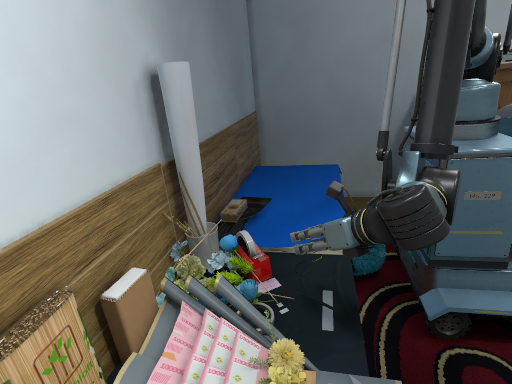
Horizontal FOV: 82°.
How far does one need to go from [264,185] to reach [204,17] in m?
0.788

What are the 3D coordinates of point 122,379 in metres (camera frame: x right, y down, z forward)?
(-0.221, 0.311, 0.485)

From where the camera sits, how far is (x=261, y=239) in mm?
1013

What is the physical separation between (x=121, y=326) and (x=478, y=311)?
945mm

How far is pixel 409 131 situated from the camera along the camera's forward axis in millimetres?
512

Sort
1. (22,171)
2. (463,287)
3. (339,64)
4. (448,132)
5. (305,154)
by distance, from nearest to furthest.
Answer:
1. (22,171)
2. (448,132)
3. (463,287)
4. (339,64)
5. (305,154)

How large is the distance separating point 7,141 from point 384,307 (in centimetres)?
117.1

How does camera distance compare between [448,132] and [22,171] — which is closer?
[22,171]

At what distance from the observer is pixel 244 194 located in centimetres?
142.6

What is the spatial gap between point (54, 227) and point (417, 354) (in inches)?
40.15

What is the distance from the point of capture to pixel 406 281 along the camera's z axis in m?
1.198

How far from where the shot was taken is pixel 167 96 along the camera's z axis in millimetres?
749

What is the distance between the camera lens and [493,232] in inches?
32.33

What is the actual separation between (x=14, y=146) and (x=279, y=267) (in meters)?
0.679

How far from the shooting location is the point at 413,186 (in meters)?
0.434

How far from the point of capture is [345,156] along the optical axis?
196.0 cm

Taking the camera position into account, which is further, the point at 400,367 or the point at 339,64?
the point at 339,64

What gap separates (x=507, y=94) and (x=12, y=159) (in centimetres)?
177.6

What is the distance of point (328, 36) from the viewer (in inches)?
67.86

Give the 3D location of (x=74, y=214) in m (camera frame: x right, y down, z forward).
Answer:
(-0.322, 0.040, 0.518)

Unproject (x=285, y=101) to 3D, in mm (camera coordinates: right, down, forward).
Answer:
(192, -590, 1909)

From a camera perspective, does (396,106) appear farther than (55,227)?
Yes

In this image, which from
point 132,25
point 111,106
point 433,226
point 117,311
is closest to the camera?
point 433,226
